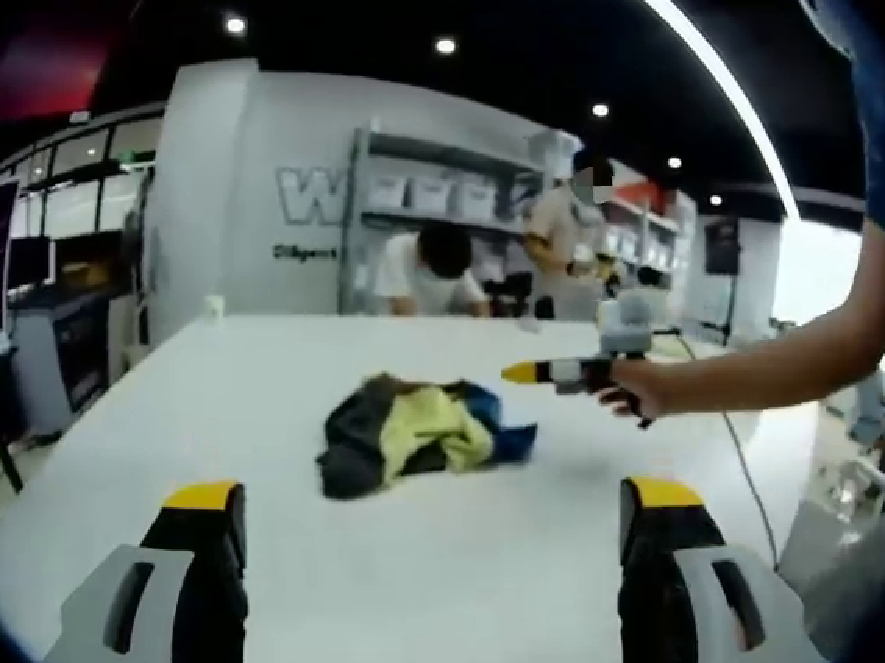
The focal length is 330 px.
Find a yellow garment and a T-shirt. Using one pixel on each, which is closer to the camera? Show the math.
Yellow garment: at (423, 417), depth ≈ 41.6 cm
T-shirt: at (403, 276), depth ≈ 134.1 cm
Compare the depths: 41.6 < 134.1
Closer: yellow garment
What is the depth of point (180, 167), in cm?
164.8
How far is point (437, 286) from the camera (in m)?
1.445
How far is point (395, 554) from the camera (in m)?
0.238
